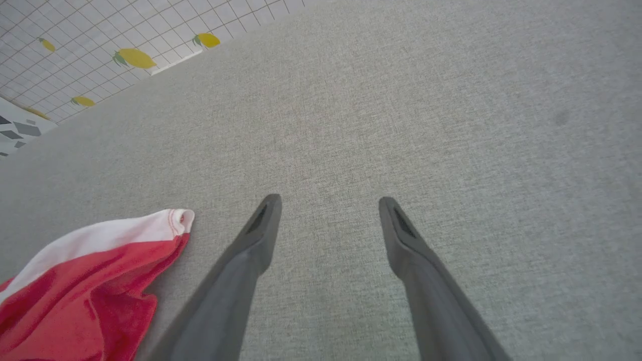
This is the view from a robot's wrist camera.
Of the two, the point at x=427, y=88 and the point at x=168, y=150, which is closest to the camera?
=> the point at x=427, y=88
quick q: the point at x=383, y=324 under 24 cm from the cam? (yes/no)
=> yes
Compute the norm of the vector from the point at x=426, y=39 to the point at x=427, y=88.
=> approx. 5 cm
What's the front-to-back distance from the point at x=441, y=289 to the point at x=284, y=153, relative to the camera?
=> approx. 12 cm
Which one's nearer, the point at x=362, y=230 or the point at x=426, y=39?
=> the point at x=362, y=230
